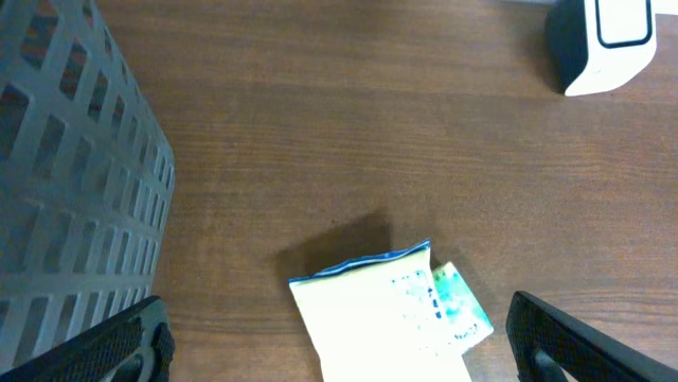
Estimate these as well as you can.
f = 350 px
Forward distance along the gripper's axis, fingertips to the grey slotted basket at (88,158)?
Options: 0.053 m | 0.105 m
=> 0.105 m
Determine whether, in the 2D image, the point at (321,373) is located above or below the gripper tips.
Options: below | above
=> below
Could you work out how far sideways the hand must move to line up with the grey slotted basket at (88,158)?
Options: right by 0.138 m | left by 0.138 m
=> left by 0.138 m
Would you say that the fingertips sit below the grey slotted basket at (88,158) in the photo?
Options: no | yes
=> yes
